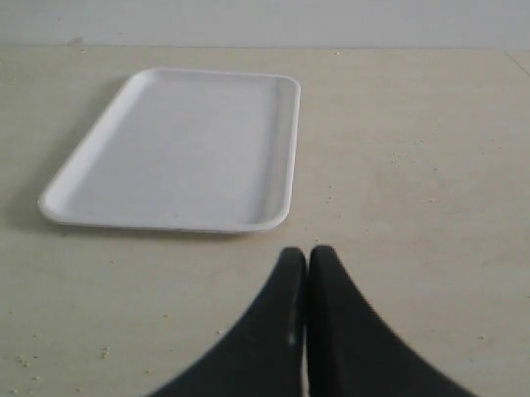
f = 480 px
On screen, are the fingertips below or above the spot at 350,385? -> The fingertips appear above the spot at 350,385 in the image.
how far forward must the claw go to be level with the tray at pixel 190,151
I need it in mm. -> It's 330 millimeters.
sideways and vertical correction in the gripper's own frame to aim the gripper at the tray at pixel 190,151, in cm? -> Shift 11.0 centimeters to the left and 8.7 centimeters down.
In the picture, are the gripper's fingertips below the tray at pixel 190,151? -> Yes.
